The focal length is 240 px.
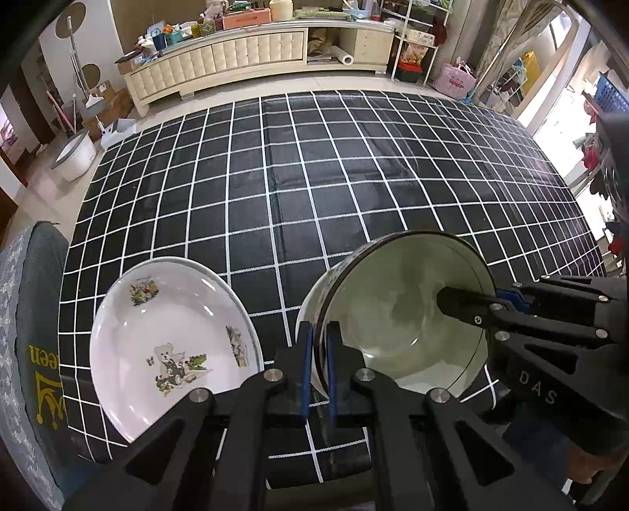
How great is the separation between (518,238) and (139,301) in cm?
50.0

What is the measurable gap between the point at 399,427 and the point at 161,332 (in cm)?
21.2

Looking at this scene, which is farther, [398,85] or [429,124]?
[398,85]

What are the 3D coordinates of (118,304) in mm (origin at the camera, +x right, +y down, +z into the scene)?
(-193, 39, 171)

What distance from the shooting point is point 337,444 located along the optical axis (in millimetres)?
173

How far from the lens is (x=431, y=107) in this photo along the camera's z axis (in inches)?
15.74

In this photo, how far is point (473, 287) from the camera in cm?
11.9

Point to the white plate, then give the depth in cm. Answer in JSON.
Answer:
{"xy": [165, 346], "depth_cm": 17.8}

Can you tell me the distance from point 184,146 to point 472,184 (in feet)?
1.529

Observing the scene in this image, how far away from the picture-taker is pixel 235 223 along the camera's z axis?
0.847 feet

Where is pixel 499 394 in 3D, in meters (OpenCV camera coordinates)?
(0.209, 0.150, 0.187)

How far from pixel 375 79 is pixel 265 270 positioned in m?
1.694

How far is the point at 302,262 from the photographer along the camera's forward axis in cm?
24.4

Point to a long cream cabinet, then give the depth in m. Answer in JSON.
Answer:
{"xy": [220, 67], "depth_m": 0.996}

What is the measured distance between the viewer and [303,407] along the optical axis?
0.064m

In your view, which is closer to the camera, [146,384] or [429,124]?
[146,384]

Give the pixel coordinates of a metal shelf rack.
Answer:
(417, 43)

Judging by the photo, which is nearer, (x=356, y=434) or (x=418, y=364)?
(x=418, y=364)

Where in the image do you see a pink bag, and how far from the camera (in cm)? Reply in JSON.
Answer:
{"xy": [458, 81], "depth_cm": 114.2}

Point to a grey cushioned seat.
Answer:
[35, 334]

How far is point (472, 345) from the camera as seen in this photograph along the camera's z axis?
115 millimetres

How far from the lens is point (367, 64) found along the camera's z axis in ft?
3.979
